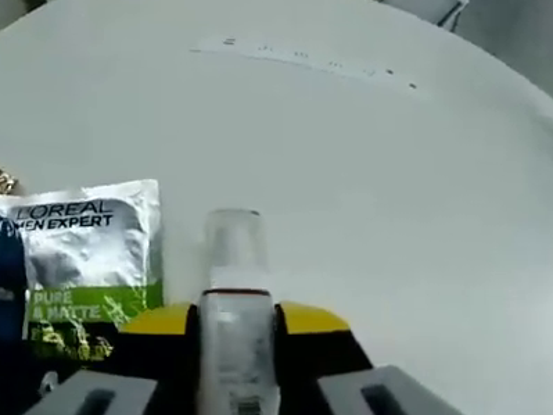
The estimated depth of the spot at 148,321 from the camera is 88 mm.
The camera depth at the spot at 162,250 is 139 mm.
As the crow flies, the spot at 65,85 to the spot at 309,267 is 263 mm.
Checking the spot at 65,85 against the spot at 309,267, the farther from the camera turns out to be the spot at 65,85.
The spot at 402,145 and the spot at 420,283 differ in depth, and the closer of them is the spot at 420,283.
